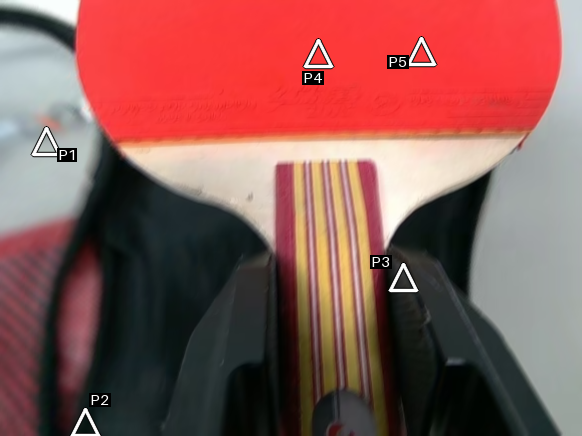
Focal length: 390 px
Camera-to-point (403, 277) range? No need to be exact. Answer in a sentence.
Point (403, 277) has a depth from the camera of 8 cm.
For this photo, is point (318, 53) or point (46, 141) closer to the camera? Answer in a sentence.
The nearer to the camera, of point (318, 53) and point (46, 141), is point (318, 53).
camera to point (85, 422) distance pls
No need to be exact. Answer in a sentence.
Measured from the camera, point (85, 422) is 12 cm away.
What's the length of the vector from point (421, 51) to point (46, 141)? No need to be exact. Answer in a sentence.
Measured point to point, point (421, 51) and point (46, 141) are 18 cm apart.
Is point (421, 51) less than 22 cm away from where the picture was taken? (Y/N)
Y
